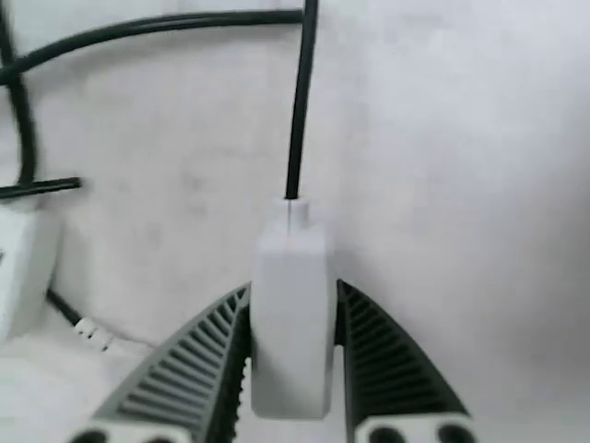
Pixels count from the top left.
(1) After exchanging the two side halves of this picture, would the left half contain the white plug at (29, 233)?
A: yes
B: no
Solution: B
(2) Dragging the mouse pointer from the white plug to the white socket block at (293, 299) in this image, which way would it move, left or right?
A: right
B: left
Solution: A
